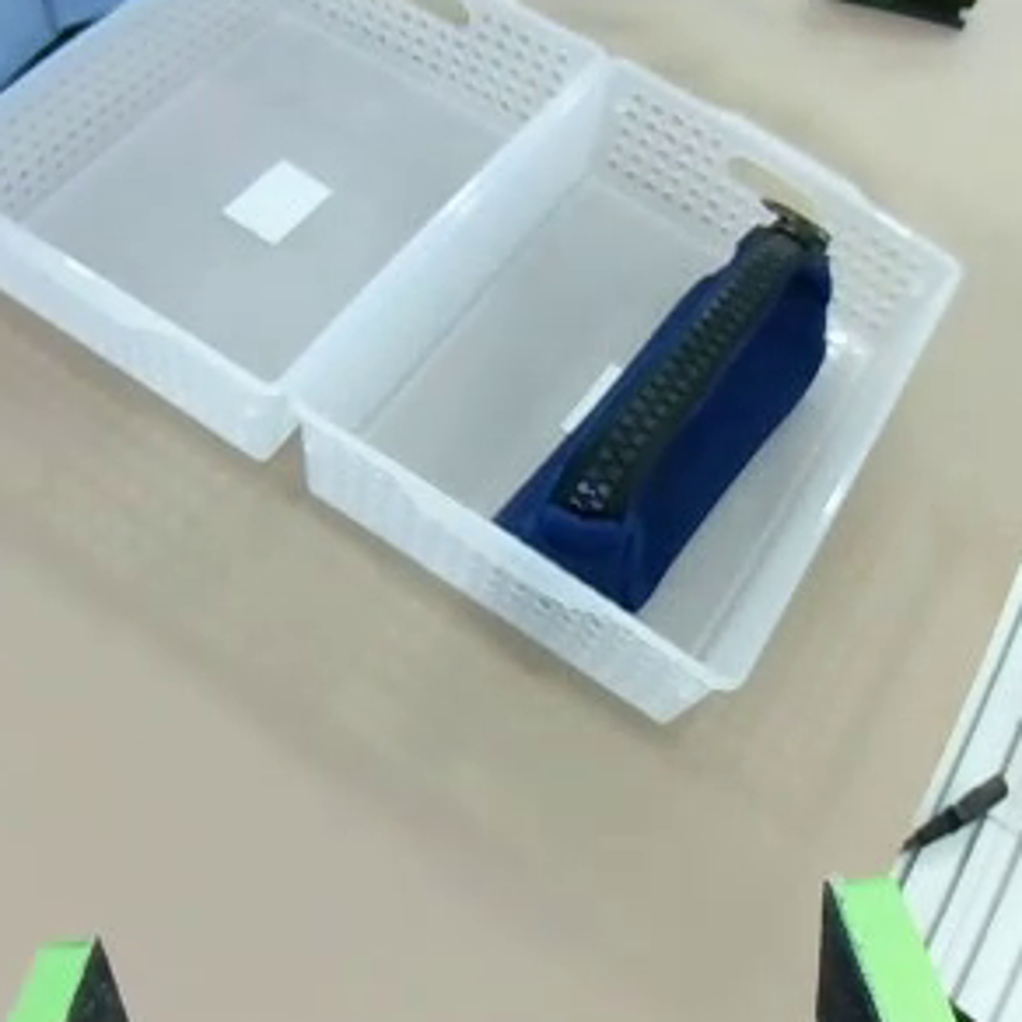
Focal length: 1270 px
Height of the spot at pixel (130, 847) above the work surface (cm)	0.0
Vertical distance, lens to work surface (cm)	49.8
